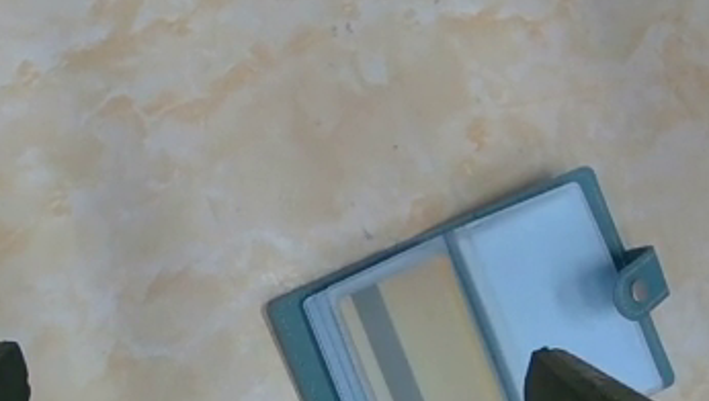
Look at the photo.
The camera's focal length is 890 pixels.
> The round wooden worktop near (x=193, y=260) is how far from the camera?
no round wooden worktop in this image
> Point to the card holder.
(x=468, y=350)
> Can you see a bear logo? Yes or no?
no
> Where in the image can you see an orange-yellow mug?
not found
